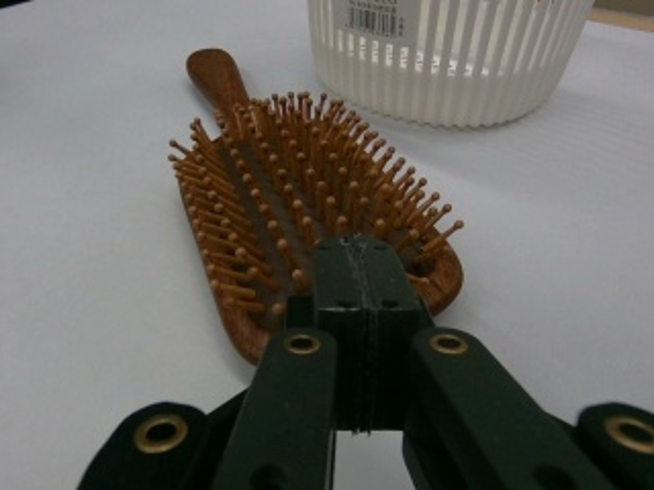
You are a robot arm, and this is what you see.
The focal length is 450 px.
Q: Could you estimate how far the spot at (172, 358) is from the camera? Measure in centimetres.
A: The spot at (172, 358) sits about 14.5 centimetres away.
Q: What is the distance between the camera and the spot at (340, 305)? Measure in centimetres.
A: About 7.9 centimetres from the camera.
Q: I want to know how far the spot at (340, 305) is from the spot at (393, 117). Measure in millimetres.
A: Around 186 millimetres, point to point.
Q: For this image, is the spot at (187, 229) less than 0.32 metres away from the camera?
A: Yes
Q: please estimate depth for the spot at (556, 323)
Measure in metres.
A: 0.152 metres from the camera.
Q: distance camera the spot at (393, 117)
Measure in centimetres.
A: I'd estimate 24.3 centimetres.
